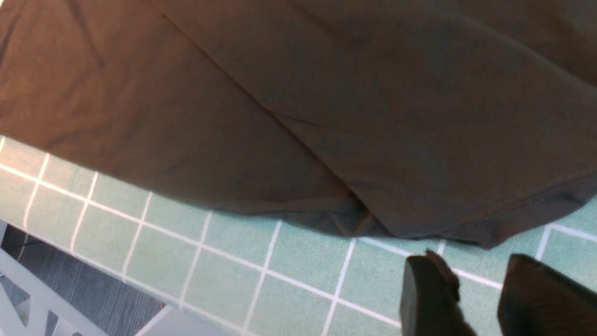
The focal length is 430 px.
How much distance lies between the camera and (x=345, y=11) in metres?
0.28

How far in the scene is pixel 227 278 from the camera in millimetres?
283

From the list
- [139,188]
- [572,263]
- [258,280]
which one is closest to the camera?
[572,263]

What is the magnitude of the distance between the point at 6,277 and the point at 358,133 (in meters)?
0.39

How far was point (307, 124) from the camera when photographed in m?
0.28

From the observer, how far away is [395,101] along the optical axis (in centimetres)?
26.2

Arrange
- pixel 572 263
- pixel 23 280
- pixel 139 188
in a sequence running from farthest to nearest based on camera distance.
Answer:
1. pixel 23 280
2. pixel 139 188
3. pixel 572 263

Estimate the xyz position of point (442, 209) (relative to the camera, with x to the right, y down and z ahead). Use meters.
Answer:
(0.080, 0.023, 0.242)

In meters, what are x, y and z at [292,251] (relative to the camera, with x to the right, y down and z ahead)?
(-0.003, 0.052, 0.273)

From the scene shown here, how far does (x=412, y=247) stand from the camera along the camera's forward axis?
252 millimetres

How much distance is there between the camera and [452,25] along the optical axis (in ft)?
0.84

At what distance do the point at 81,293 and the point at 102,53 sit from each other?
0.98m

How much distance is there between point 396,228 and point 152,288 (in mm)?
170

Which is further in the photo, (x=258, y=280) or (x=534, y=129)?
(x=258, y=280)

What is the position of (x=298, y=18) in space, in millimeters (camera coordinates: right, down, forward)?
(0, -98, 287)

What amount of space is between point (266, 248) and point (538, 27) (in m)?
0.20

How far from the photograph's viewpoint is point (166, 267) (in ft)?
0.97

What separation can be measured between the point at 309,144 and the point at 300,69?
50 mm

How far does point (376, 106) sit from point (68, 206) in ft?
0.78

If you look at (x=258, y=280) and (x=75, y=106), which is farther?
(x=75, y=106)

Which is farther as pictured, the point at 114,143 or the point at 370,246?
the point at 114,143

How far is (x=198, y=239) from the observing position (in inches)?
11.52

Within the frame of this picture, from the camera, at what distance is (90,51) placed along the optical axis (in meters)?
0.33
